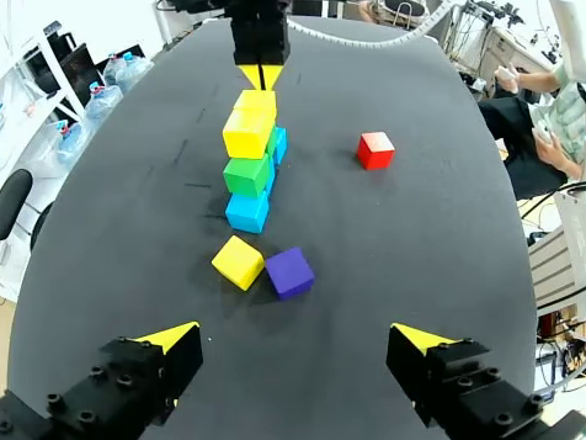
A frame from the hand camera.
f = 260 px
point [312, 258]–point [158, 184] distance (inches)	8
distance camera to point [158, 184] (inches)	11
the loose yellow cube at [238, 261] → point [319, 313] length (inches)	3
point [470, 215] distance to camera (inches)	10
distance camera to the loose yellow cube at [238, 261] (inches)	8
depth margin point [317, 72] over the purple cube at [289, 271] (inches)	8
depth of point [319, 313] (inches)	8
